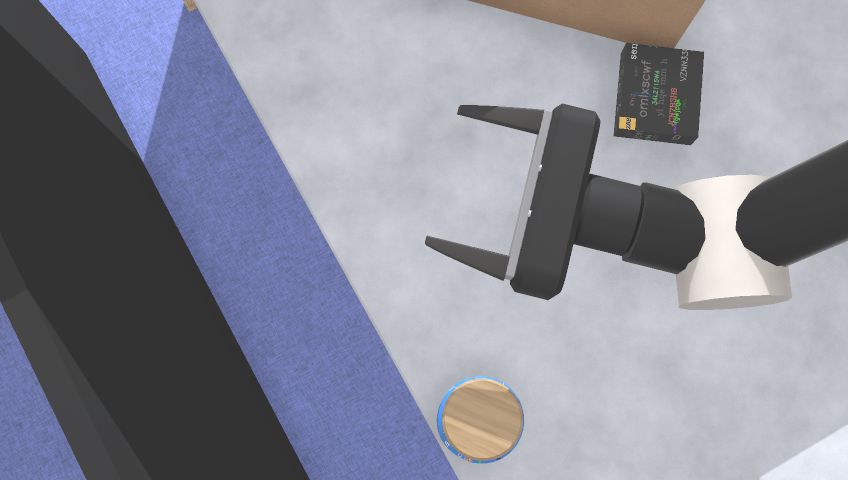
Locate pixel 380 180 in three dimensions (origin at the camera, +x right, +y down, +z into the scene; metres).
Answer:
(-0.039, -0.053, 0.876)

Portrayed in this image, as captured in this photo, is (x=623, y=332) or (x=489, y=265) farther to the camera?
(x=623, y=332)

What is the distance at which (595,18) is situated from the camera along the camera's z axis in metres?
0.87

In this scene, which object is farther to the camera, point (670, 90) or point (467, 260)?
point (670, 90)

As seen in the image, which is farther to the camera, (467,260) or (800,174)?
(467,260)

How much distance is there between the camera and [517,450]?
830 mm

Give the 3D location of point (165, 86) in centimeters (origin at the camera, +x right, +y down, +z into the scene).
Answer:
(-43.6, -25.9, 165.0)

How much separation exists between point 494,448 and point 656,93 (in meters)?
0.35

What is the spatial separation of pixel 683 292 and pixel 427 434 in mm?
904

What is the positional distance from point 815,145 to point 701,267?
0.28 metres

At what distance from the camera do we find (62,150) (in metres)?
1.04

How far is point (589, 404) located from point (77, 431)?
416 mm

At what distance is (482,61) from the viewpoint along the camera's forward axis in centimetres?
89.7

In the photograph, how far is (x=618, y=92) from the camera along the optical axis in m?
0.88

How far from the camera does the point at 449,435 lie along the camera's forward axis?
0.72 metres

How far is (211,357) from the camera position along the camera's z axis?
1.25 metres

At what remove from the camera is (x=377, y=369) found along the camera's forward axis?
1559 millimetres
